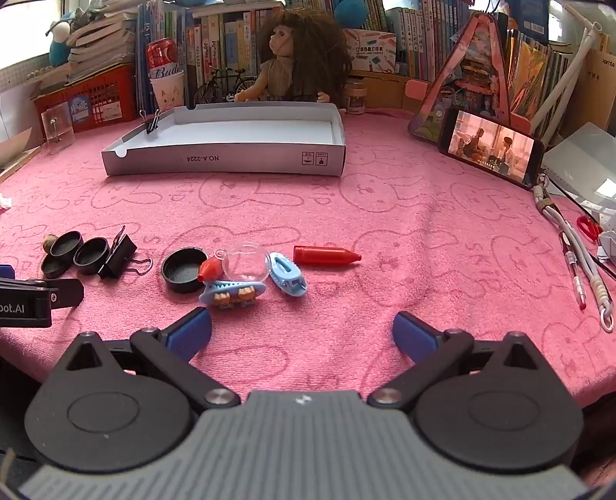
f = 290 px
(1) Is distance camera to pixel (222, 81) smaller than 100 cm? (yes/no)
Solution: Yes.
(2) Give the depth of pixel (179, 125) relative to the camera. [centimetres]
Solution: About 46 cm.
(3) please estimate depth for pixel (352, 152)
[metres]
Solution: About 0.36 m.
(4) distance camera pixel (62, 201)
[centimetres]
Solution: About 26 cm.
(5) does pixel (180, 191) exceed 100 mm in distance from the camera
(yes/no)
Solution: Yes.
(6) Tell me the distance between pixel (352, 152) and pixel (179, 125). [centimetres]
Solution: About 32 cm.
